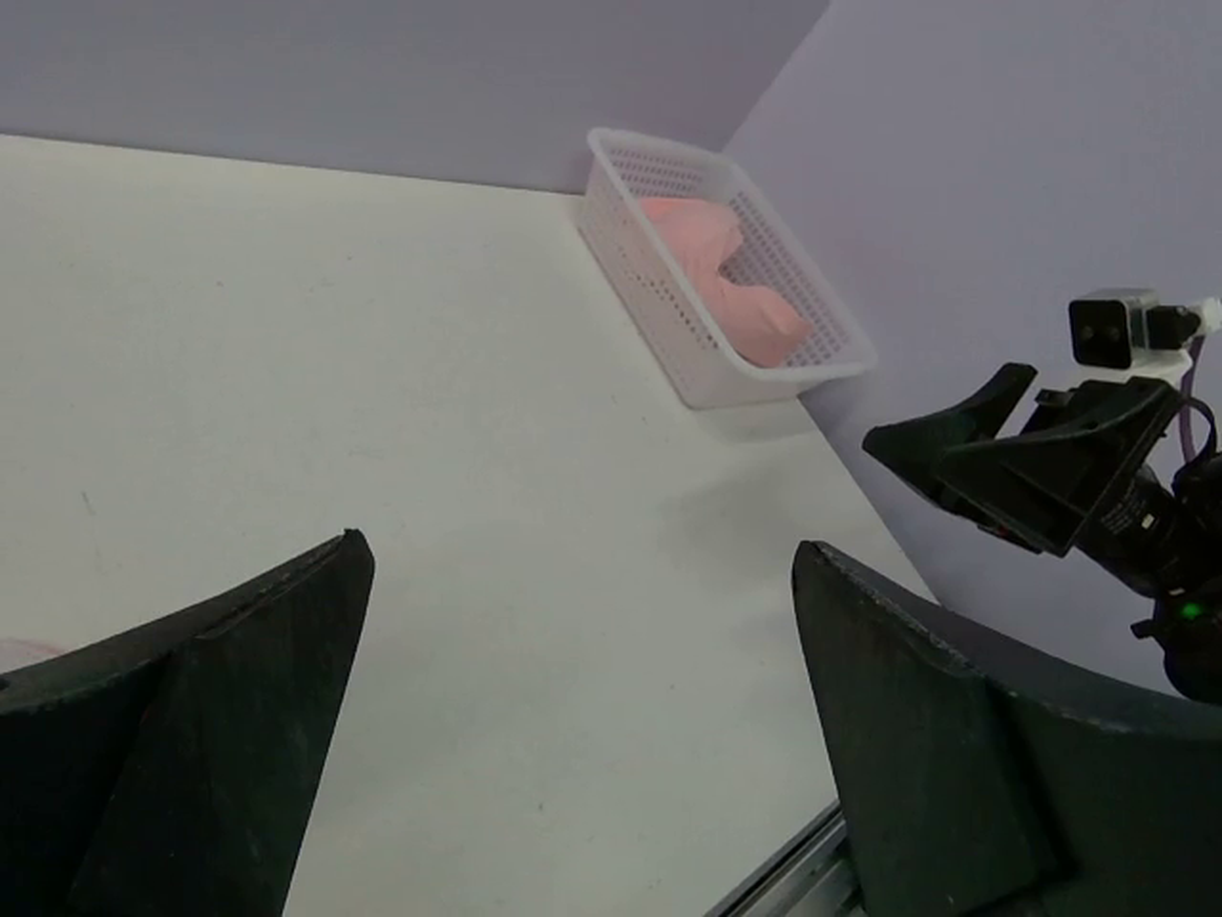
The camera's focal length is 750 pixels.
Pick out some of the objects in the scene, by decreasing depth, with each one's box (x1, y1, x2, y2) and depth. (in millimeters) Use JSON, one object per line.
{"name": "pink cloth", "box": [638, 199, 813, 369], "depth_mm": 825}
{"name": "white plastic basket", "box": [579, 128, 876, 409], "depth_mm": 740}

